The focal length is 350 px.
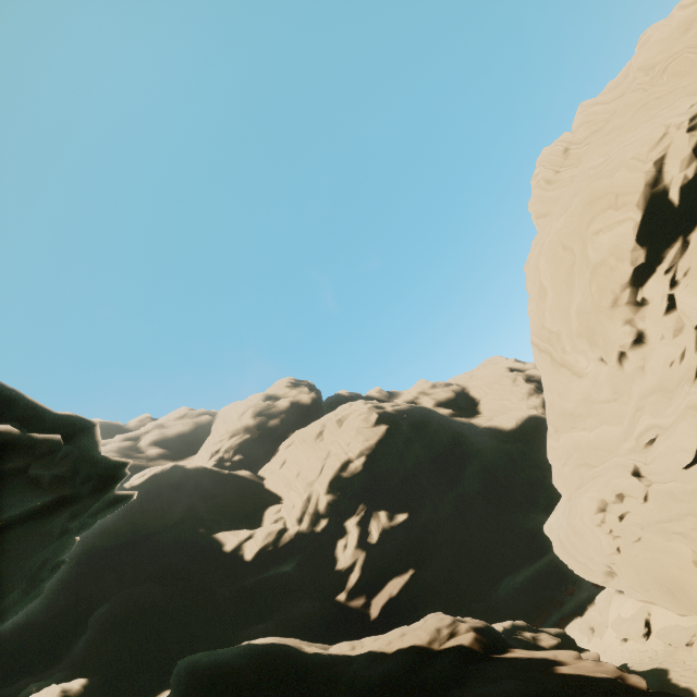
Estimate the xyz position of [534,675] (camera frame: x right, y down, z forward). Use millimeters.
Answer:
(4949, 8723, 9289)

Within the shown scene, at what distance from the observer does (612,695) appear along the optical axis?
8047 mm

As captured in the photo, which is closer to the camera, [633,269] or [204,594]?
[633,269]

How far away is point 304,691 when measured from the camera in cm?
1100

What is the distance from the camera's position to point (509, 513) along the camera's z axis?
167 ft

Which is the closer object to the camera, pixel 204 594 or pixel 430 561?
pixel 204 594

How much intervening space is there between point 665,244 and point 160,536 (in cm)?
6113

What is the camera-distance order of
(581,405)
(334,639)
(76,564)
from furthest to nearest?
(76,564), (334,639), (581,405)

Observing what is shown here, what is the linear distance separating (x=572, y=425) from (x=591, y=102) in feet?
111

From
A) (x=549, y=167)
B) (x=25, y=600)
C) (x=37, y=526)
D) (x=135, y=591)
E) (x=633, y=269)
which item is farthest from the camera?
(x=135, y=591)

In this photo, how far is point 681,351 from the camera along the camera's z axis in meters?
19.4

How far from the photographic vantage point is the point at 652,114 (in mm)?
26234

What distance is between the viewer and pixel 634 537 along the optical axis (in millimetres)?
19016

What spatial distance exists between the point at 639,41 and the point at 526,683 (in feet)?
157

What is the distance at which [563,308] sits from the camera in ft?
84.0

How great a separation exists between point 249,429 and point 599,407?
59.7 meters

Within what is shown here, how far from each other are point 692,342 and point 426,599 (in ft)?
124

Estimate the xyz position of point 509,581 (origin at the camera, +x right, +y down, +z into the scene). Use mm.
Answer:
(20195, 29231, 43812)

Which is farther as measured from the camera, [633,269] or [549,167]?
[549,167]

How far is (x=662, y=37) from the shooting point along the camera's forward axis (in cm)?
2925

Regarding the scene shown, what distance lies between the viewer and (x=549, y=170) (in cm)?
3634

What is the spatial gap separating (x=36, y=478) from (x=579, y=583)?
183ft

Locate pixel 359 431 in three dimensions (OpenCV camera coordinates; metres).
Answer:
(1.80, 13.10, 54.81)
